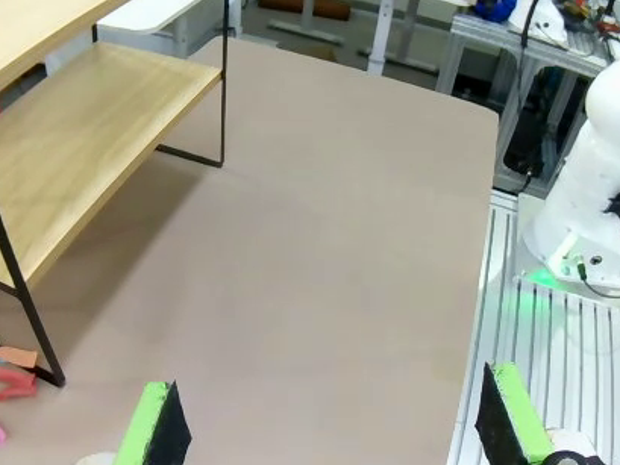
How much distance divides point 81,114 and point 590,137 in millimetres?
731

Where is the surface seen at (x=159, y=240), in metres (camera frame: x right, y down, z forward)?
(-0.190, 0.010, 0.681)

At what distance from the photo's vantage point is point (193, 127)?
85.6 cm

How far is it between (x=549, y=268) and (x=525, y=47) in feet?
3.844

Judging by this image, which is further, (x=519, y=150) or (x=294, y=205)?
(x=519, y=150)

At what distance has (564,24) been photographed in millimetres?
1873

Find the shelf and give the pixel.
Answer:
(32, 47)

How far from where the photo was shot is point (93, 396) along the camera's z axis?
1.696 feet

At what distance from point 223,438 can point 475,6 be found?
1787mm

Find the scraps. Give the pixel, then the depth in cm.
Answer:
(17, 358), 52.8 cm

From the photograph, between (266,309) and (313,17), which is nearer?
(266,309)

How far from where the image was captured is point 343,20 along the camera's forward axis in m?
3.522

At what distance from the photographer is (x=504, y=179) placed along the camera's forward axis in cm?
217.5

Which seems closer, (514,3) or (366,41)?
(514,3)

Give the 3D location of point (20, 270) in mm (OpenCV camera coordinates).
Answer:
(-227, 31, 392)

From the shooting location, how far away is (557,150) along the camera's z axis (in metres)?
2.301

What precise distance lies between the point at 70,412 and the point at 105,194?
22.3 centimetres

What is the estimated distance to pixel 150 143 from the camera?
0.559 m

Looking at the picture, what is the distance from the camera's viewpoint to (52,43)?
0.348 metres
